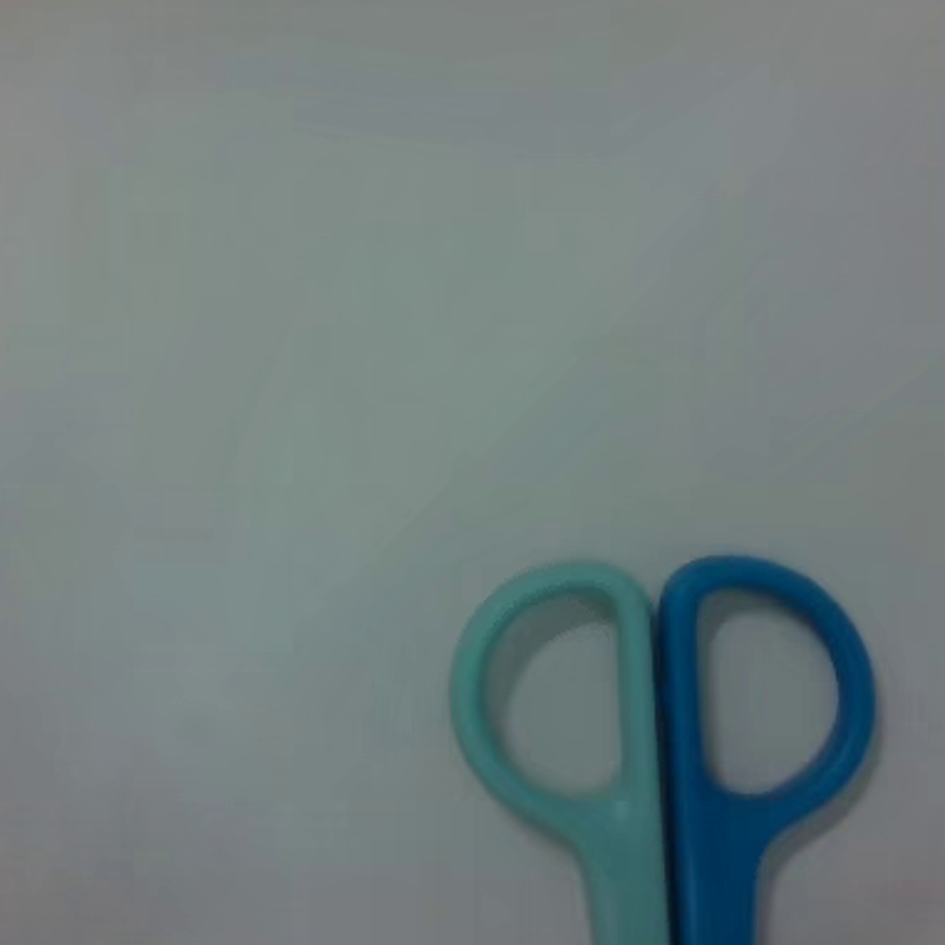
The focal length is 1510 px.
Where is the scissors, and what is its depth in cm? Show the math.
Location: (670, 847)
Edges: (497, 797), (834, 797)
Apparent size = 834 - 497 = 337 px
Physical size ≈ 4.2 cm
Depth = focal length × physical size / apparent size = 1510 × 4.2 / 337 = 18.8 cm
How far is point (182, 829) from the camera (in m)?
0.210
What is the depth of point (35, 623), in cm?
21.5
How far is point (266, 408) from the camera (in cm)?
21.4
